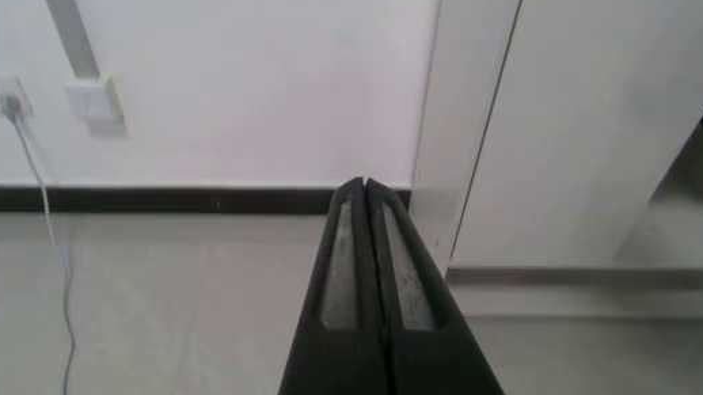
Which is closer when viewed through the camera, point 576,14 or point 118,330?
point 576,14

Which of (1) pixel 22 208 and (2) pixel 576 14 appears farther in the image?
(1) pixel 22 208

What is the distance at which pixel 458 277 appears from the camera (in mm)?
691

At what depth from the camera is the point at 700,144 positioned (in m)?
0.728

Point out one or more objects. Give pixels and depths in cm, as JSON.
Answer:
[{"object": "wall socket", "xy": [4, 95], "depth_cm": 65.0}, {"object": "cabinet", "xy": [576, 99], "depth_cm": 45.0}]

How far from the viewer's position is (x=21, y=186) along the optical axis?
0.746 m

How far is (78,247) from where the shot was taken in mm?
735

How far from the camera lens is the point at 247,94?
681mm

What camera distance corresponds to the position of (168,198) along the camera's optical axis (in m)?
0.772

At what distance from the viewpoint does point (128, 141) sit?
2.344 ft

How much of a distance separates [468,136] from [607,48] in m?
0.150

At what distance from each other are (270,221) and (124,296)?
275 millimetres

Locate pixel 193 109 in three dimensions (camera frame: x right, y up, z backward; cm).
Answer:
(-25.2, 14.0, -68.9)

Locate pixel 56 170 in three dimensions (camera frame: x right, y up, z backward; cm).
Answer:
(-51.6, 4.8, -73.6)

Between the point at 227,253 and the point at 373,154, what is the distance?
30.5 cm

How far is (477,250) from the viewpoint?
22.72 inches

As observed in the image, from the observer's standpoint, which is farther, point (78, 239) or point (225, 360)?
point (78, 239)

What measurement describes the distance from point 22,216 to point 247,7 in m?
0.577
